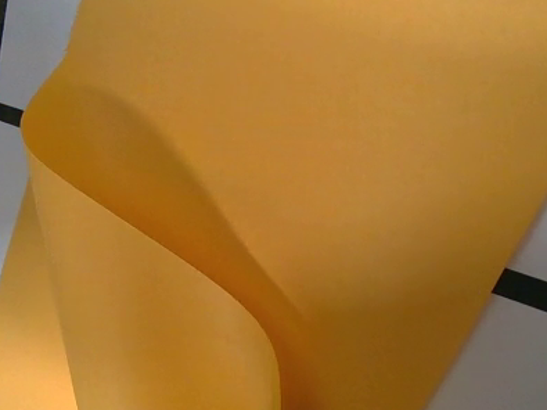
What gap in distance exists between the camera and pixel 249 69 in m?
0.10

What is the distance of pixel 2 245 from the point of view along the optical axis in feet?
0.42

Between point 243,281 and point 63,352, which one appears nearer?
point 243,281

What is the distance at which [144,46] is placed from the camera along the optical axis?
4.25 inches

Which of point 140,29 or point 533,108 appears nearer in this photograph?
point 533,108

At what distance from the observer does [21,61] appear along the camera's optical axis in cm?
12.5

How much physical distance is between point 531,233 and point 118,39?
0.275 feet

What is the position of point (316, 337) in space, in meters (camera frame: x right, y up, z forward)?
(0.007, -0.022, 0.090)

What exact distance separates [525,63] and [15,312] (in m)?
0.12

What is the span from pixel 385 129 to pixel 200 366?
0.05 metres

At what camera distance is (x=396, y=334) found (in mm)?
84

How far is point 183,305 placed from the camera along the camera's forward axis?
99 mm

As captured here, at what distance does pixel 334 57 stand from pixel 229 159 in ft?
0.08

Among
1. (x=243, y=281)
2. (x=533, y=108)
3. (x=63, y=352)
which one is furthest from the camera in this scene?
(x=63, y=352)

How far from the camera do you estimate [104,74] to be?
0.11 meters

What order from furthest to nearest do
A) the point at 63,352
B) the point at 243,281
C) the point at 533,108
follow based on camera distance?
the point at 63,352 → the point at 243,281 → the point at 533,108

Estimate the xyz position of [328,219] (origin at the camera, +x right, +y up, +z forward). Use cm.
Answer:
(0.9, -0.2, 9.0)

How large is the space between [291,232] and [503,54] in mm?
41

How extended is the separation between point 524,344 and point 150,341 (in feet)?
0.21

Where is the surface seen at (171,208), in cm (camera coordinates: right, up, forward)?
(-1.9, -0.1, 10.5)

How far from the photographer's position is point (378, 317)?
0.09 meters

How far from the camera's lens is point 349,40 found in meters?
0.09
